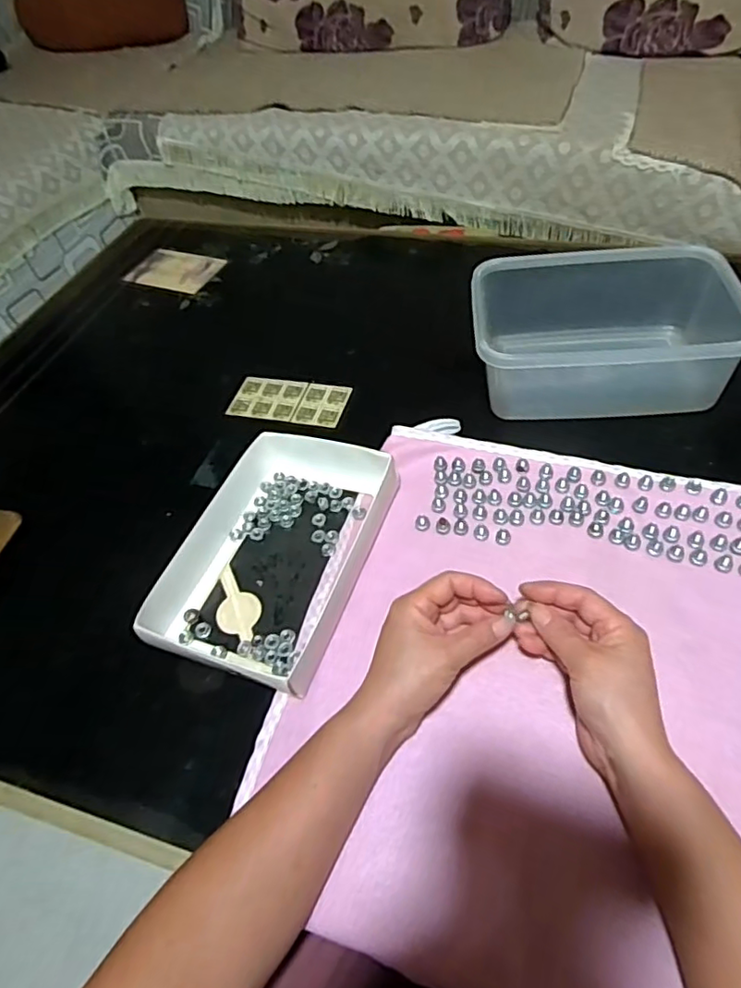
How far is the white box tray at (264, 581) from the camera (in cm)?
49.3
